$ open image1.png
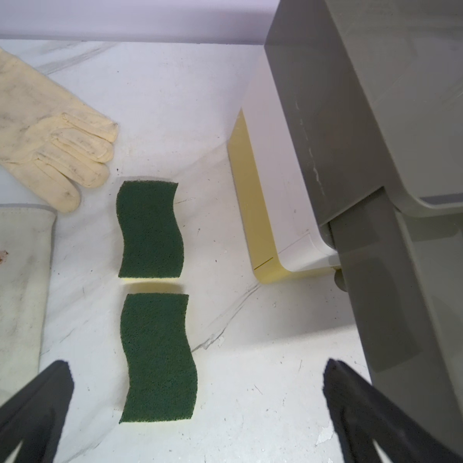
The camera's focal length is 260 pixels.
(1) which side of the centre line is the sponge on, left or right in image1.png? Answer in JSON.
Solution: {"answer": "left"}
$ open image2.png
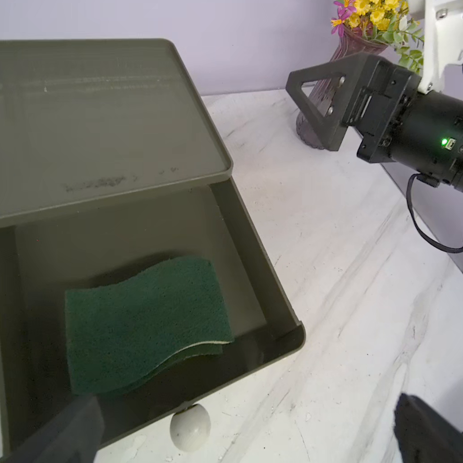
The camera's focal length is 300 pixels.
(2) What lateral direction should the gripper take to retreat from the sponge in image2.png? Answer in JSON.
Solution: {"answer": "right"}
